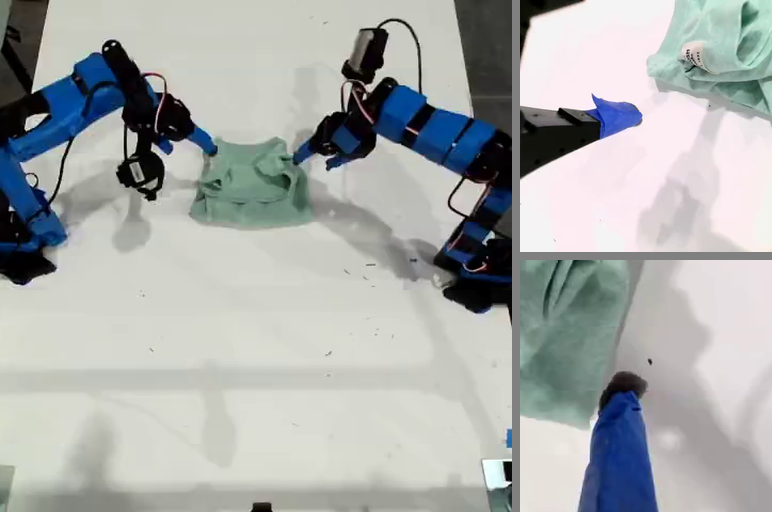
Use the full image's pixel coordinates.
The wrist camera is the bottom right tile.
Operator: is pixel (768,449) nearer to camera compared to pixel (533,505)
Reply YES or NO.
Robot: YES.
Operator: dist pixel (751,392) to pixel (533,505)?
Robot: Around 0.156m.
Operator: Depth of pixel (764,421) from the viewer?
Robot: Around 0.223m.
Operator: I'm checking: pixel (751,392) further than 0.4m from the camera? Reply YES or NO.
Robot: NO.
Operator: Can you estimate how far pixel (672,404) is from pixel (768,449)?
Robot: Around 0.048m.
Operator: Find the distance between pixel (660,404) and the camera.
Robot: Around 0.234m.
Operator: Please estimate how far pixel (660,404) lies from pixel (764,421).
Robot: Around 0.047m.
